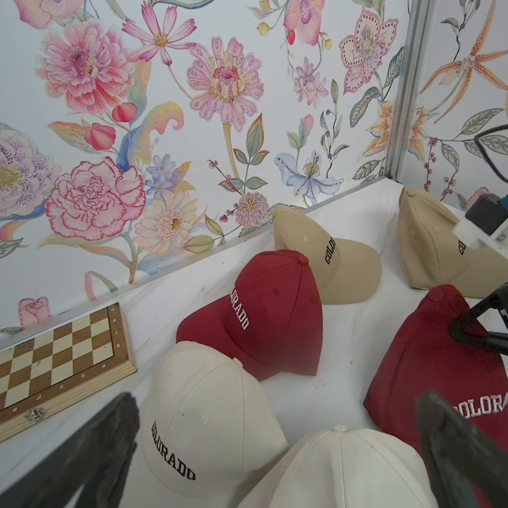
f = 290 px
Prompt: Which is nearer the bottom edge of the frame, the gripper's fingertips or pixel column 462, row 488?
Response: Pixel column 462, row 488.

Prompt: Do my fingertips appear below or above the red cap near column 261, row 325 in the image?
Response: Below.

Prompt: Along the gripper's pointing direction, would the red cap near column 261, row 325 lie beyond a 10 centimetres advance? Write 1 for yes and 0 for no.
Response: 1

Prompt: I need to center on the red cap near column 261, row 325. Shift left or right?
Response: Left.

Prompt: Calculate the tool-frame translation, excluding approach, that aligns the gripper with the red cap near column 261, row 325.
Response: 2.2 centimetres to the left and 16.8 centimetres down.

